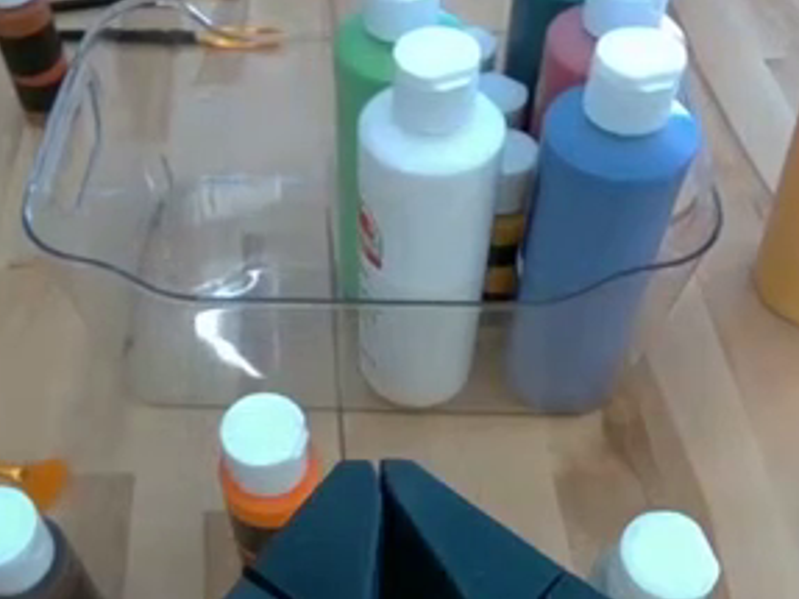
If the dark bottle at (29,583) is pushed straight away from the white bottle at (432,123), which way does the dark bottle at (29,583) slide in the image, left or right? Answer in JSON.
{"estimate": "left"}
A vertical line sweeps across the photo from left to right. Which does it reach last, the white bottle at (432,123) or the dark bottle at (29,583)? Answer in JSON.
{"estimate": "the white bottle"}
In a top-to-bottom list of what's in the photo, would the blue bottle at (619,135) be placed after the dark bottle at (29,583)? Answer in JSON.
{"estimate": "no"}
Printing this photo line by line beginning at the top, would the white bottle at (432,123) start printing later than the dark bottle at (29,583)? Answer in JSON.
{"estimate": "no"}
